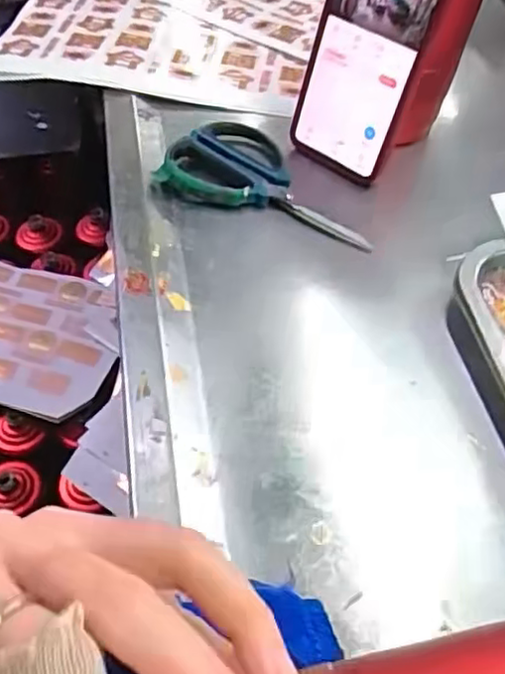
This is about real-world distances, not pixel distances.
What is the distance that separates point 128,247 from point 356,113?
7.60 inches

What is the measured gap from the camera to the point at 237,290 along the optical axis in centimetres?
43.4

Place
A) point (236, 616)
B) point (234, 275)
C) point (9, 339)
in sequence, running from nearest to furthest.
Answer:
point (236, 616), point (234, 275), point (9, 339)

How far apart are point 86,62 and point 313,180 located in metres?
0.232

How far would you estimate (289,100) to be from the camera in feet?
1.925

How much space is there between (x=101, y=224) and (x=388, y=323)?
0.784 meters

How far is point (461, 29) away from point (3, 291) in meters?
0.700

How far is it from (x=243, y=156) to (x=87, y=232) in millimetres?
646

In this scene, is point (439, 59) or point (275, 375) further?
point (439, 59)

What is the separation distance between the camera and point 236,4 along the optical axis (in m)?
0.700

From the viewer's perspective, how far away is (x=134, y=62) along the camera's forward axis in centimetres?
58.8

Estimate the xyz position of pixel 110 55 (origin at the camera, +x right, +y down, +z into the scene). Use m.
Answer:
(-0.126, -0.249, 0.596)

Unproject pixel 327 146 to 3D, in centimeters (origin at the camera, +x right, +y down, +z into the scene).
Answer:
(5.6, -14.3, 51.7)

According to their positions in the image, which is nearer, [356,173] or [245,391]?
[245,391]

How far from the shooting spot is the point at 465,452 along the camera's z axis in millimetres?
365

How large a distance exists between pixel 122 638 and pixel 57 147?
1174 mm

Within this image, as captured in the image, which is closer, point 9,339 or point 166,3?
point 166,3

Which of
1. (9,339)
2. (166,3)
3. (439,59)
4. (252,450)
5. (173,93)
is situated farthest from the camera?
(9,339)

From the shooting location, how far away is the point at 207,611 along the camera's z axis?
0.181 meters

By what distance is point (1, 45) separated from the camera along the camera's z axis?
0.596 m

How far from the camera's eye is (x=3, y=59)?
22.88 inches

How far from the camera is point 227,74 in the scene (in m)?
0.604

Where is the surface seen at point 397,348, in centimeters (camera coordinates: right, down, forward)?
(8.4, 0.7, 39.7)
